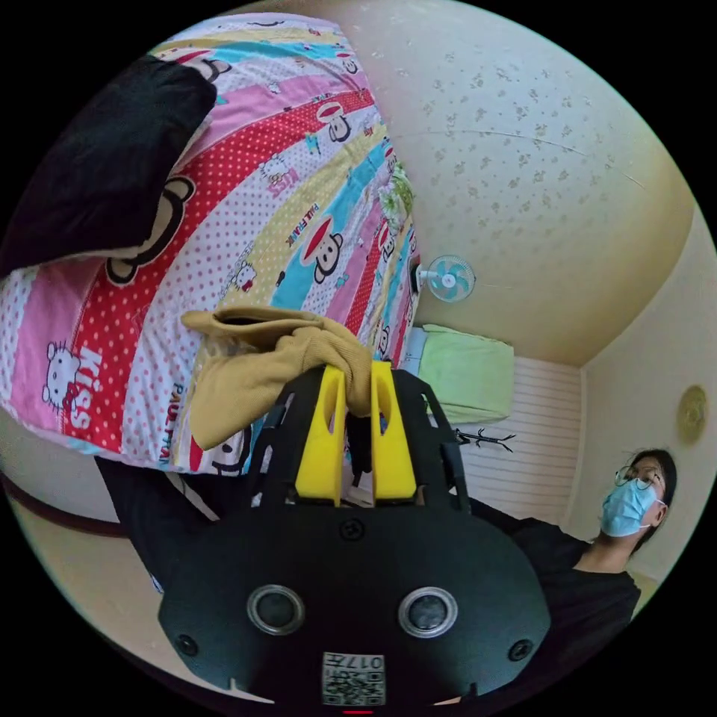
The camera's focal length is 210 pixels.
> I'd like to know the distance between the spot at (485, 309) and the spot at (434, 335). (Unit: m) Reply in plain English.
The actual distance between the spot at (485, 309) and the spot at (434, 335) is close to 0.621 m.
> Find the distance between the spot at (535, 374) and the camera. (Unit: m) Reply in plain English.
The spot at (535, 374) has a depth from the camera of 2.181 m.
> Could you estimate how far the spot at (434, 335) is from the camera? (Unit: m) Reply in plain English.
The camera depth at the spot at (434, 335) is 2.231 m.
> Does the spot at (257, 273) appear deeper in the image than the spot at (431, 207)? (Y/N)
N
> Work out how far the spot at (209, 250) is from the camera's viewpoint. (Unit: m) Reply in plain English.
From the viewpoint of this photo, the spot at (209, 250) is 0.258 m away.
